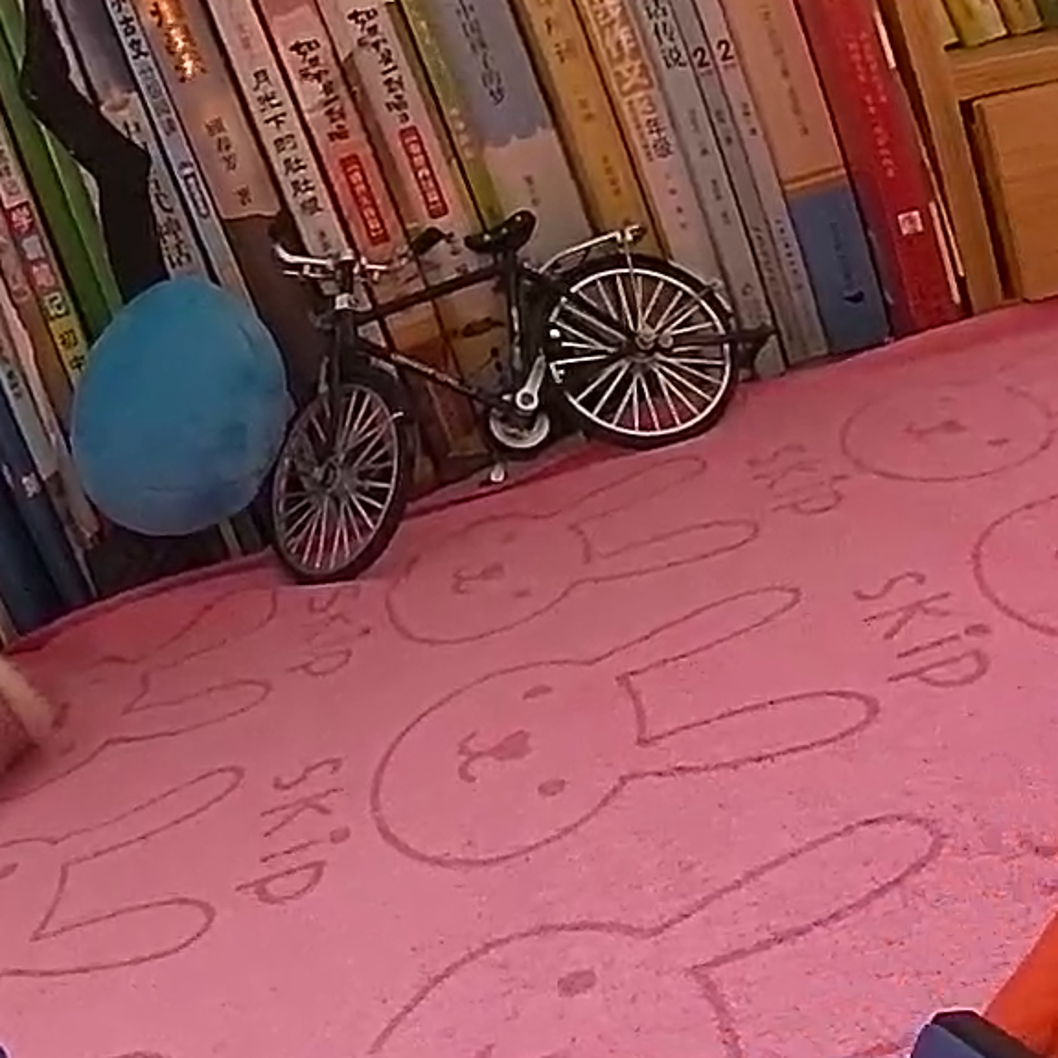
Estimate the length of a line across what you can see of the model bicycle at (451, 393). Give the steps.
Actual size ~ 14.8 cm
Opposite edges: (293, 416), (741, 352)
Apparent size = sqrt((741 - 293)**2 + (416 - 352)**2) = 453 px
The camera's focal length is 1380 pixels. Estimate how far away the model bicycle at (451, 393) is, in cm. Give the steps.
Distance = focal length * actual size / apparent size = 1380 * 14.8 / 453 = 45.1 cm
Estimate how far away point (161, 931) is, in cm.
27.5
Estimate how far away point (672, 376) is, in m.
0.433
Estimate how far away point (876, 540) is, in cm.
32.3
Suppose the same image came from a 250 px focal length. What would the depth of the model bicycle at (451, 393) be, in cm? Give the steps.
Distance = focal length * actual size / apparent size = 250 * 14.8 / 453 = 8.2 cm
